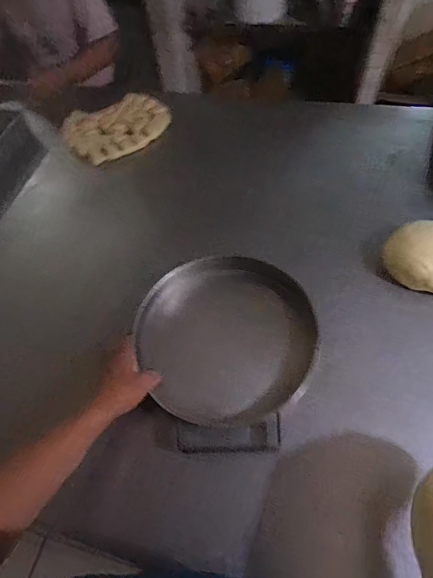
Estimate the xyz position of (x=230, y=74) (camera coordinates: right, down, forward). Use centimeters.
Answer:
(7.7, -121.3, 200.8)

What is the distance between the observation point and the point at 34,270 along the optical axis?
966 mm

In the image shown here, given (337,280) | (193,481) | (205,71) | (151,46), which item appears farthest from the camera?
(205,71)

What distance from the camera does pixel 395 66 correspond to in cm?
198.4

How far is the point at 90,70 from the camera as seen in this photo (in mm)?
1141

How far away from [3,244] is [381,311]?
900 millimetres

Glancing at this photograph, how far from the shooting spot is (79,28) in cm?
106.5

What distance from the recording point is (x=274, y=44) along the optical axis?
1925 millimetres

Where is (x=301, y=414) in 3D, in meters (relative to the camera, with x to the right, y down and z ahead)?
(0.141, 0.206, 0.583)

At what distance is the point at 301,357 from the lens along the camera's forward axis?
585 millimetres

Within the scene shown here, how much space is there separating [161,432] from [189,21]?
1945 mm

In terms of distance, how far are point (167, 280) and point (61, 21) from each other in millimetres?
911

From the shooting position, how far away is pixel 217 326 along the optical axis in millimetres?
648

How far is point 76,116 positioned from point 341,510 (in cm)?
114.9

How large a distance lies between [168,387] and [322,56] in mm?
1840

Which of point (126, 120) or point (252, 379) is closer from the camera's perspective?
point (252, 379)

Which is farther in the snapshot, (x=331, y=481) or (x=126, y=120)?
(x=126, y=120)

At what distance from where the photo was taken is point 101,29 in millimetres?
1085

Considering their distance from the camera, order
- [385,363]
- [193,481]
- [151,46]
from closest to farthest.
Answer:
[193,481] < [385,363] < [151,46]

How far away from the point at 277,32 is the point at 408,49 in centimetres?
71.4

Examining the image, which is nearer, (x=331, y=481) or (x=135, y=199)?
(x=331, y=481)

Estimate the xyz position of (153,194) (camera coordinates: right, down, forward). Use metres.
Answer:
(-0.189, -0.284, 1.071)

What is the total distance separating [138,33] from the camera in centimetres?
162.8
